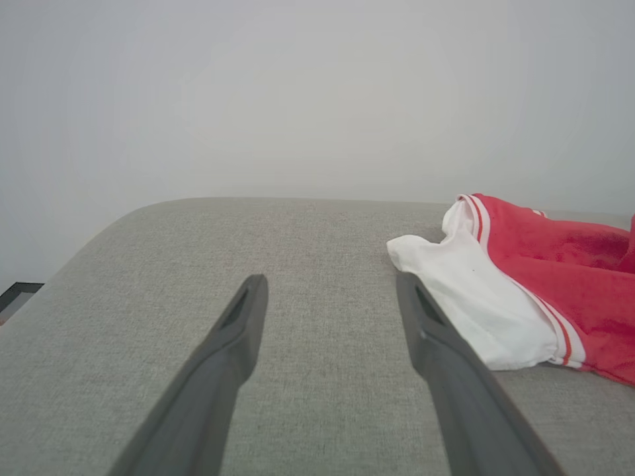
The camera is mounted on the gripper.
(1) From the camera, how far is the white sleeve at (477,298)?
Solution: That's 20.5 cm.
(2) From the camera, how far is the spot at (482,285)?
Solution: That's 21.5 cm.
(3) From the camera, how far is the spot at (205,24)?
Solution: That's 44.5 cm.
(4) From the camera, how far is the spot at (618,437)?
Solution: That's 16.0 cm.
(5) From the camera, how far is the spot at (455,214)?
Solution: That's 26.2 cm.
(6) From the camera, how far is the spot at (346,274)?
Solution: That's 27.2 cm.
